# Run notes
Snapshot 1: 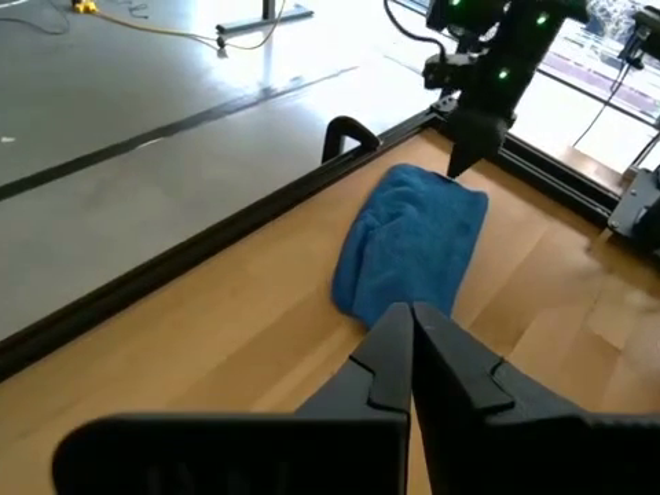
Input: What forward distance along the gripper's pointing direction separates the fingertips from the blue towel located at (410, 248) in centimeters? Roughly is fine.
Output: 38 centimetres.
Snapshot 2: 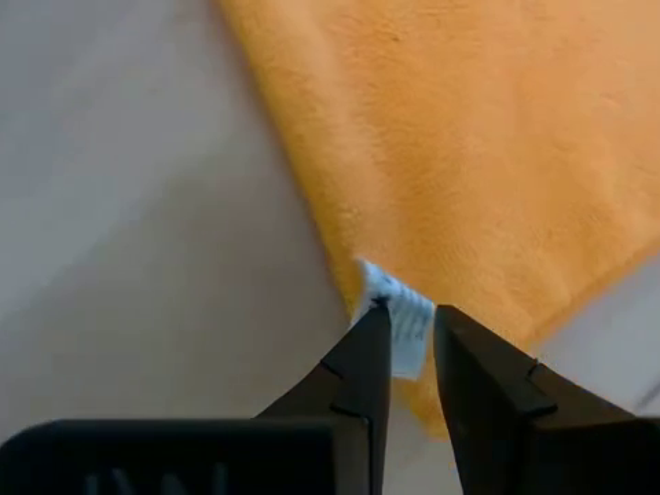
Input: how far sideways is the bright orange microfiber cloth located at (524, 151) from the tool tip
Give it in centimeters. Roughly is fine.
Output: 4 centimetres to the right.
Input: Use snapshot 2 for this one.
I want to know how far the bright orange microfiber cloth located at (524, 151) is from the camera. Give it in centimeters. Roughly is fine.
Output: 13 centimetres.
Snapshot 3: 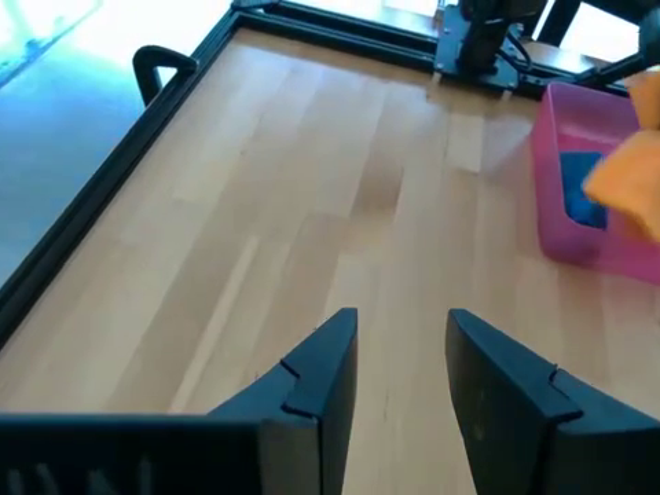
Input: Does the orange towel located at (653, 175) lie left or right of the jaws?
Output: Right.
